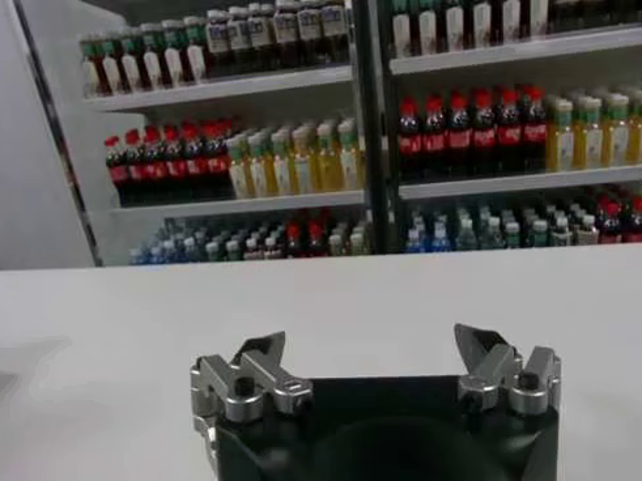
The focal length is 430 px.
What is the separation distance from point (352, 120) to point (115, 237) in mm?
1022

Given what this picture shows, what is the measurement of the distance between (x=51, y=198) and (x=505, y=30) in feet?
7.597

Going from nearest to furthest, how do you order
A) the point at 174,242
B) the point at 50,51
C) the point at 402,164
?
the point at 402,164 → the point at 174,242 → the point at 50,51

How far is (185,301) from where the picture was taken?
572 mm

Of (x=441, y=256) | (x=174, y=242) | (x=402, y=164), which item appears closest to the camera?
(x=441, y=256)

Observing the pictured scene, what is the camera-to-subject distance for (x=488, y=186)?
1246 millimetres

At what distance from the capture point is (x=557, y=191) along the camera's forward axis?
144.0 centimetres

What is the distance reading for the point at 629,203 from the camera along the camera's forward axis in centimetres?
122.7

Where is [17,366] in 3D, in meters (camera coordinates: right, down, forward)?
(-0.324, 0.136, 0.494)

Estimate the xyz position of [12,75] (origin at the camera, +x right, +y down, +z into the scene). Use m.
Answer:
(-1.466, -0.790, 2.217)

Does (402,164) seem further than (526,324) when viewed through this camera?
Yes

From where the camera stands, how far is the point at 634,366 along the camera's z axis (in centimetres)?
33.3

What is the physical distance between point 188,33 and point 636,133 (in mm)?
1358

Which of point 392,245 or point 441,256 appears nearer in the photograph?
point 441,256

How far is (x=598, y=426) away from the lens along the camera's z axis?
0.288 m

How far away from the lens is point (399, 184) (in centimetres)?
130.6

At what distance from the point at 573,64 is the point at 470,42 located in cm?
48.1

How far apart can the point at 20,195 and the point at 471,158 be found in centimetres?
235.4

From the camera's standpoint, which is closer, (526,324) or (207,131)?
(526,324)

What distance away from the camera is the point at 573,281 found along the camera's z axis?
467 millimetres

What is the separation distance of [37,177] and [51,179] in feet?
0.270

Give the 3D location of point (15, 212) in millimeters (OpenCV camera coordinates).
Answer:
(-1647, -151, 2500)

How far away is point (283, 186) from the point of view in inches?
56.31
